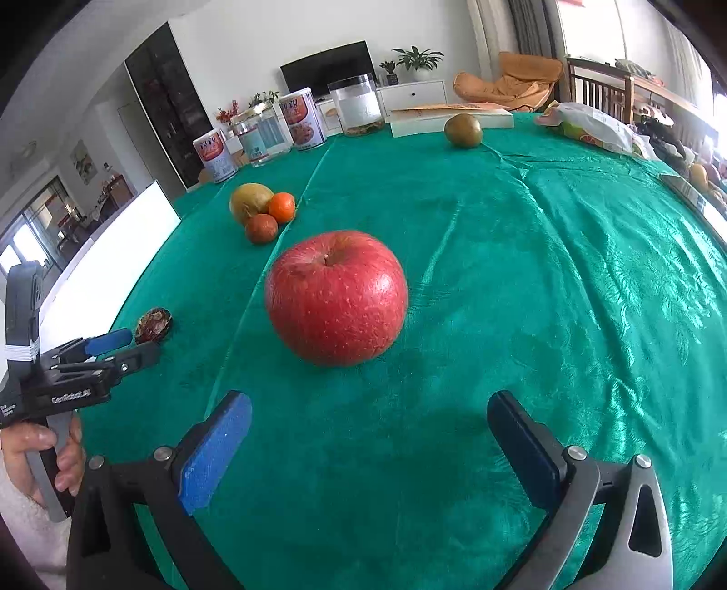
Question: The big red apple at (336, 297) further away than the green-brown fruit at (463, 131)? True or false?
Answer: False

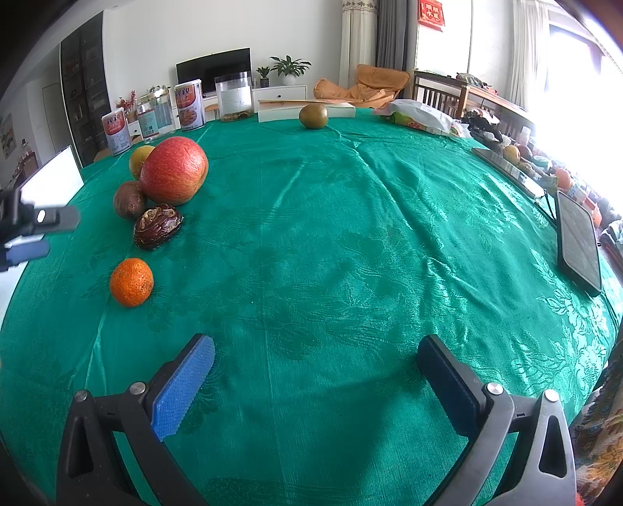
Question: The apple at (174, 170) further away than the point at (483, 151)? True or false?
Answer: False

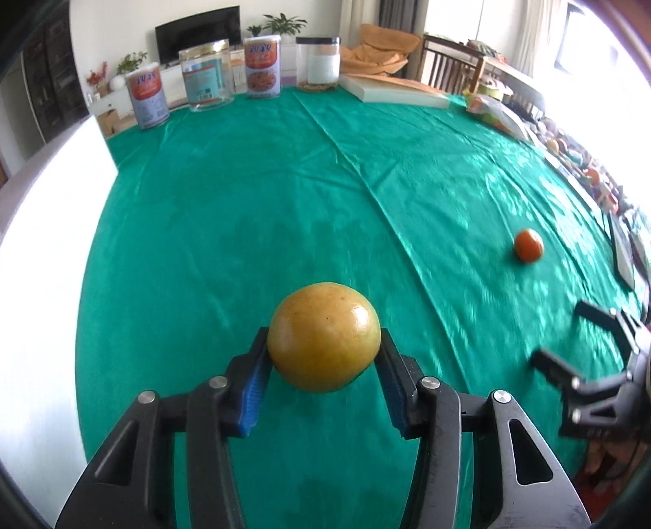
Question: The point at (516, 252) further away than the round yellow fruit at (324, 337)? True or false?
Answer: True

